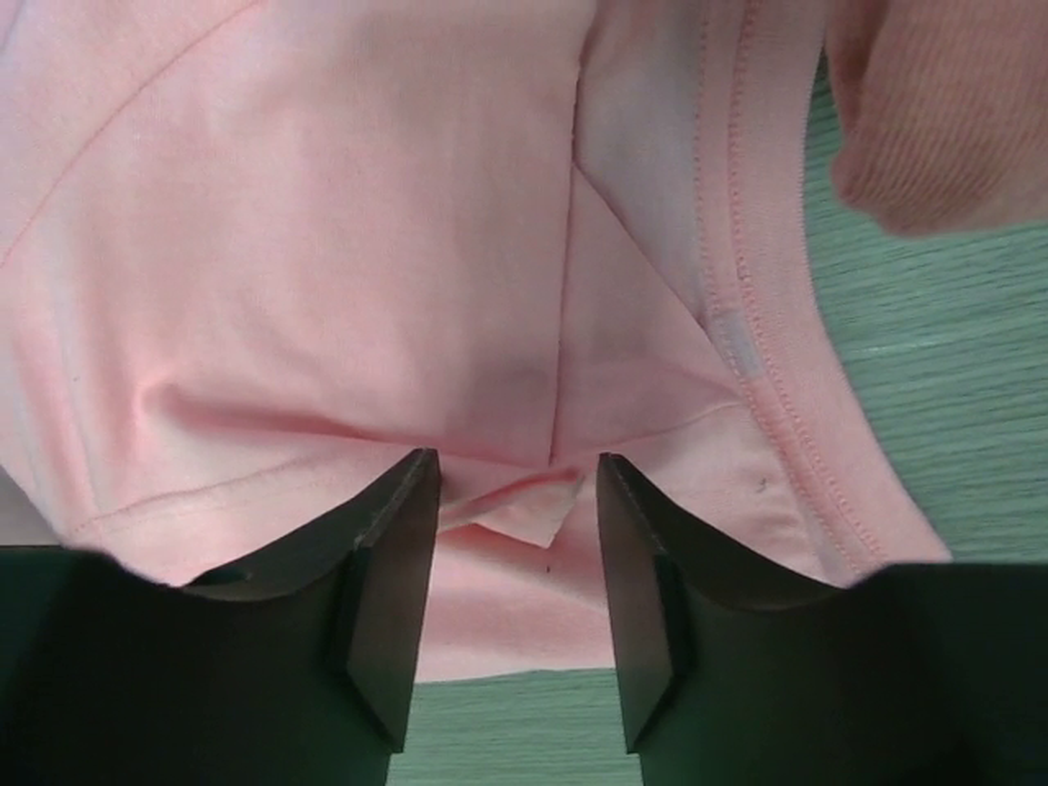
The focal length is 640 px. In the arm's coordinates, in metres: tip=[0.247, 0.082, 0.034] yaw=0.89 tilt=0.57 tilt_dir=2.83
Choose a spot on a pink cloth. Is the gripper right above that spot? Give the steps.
Pink cloth: at (318, 238)
Where the gripper would land: (526, 446)
Error right in the picture: about -0.054 m
Error up in the picture: about 0.049 m
Picture right, in the arm's axes = (cos(yaw), sin(yaw)) = (cos(0.89), sin(0.89)) = (0.629, 0.777)
Picture up, in the arm's axes = (-sin(yaw), cos(yaw)) = (-0.777, 0.629)
Move = error right * picture right + error up * picture up = -0.054 * (0.629, 0.777) + 0.049 * (-0.777, 0.629) = (-0.072, -0.011) m
Goal = tip + move = (0.247, 0.082) + (-0.072, -0.011) = (0.175, 0.071) m
Distance to move = sqrt((-0.072)^2 + (-0.011)^2) = 0.073 m
Lined up (within 0.02 m)? 0.073 >= 0.02, so no
